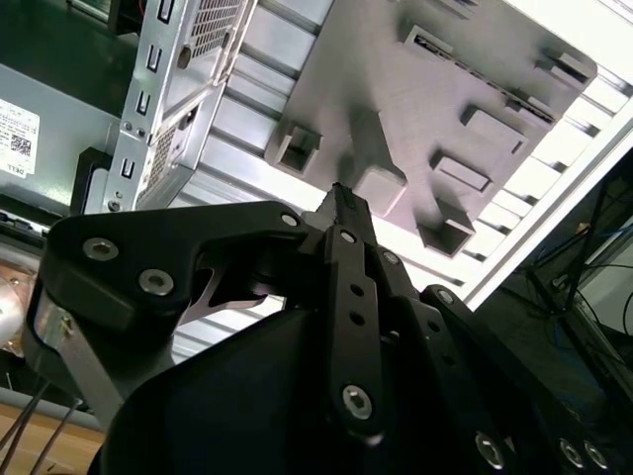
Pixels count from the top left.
Pixel (618,241) has a depth from the camera of 119.5 cm.
The estimated distance from pixel (618,241) to pixel (542,265) is 24.7 cm.
The distance between the lens and pixel (203,321) is 50.2 cm.
